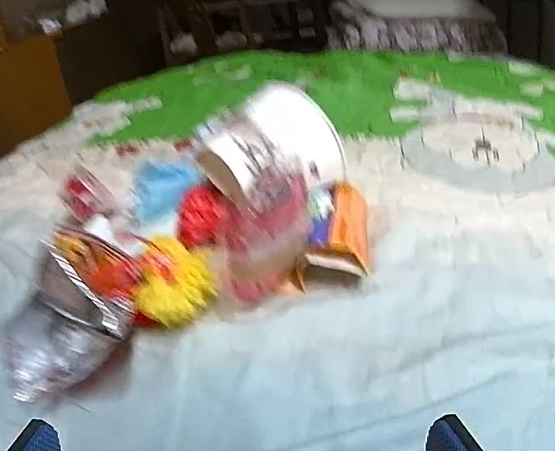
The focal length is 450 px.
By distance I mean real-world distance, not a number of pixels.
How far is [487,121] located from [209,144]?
365 millimetres

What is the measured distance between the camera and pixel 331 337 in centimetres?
23.7

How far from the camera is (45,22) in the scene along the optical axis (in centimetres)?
122.7

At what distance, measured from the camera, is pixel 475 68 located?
69.6 cm

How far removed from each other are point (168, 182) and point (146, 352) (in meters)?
0.145

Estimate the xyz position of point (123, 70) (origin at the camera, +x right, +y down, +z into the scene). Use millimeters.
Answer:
(-583, -621, 1631)

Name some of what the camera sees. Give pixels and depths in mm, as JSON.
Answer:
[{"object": "orange carton", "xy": [342, 237], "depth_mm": 259}, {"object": "paper cup", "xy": [280, 140], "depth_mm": 280}, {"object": "bed", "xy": [389, 382], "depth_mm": 206}, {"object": "foil bag", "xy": [59, 332], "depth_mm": 185}]

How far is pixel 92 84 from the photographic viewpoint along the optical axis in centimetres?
121.4

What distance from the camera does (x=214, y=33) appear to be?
1885 millimetres

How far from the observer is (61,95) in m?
0.995

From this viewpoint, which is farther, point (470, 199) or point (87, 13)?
point (87, 13)

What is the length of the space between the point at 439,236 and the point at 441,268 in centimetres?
3.7

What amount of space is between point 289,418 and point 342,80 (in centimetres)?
54.6

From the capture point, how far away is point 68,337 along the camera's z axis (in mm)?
184

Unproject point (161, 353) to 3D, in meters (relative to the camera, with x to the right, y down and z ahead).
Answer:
(-0.065, 0.071, 0.239)

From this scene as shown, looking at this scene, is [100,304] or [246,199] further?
[246,199]

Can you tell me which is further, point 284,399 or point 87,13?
point 87,13

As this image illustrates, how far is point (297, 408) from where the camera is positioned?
0.656 feet
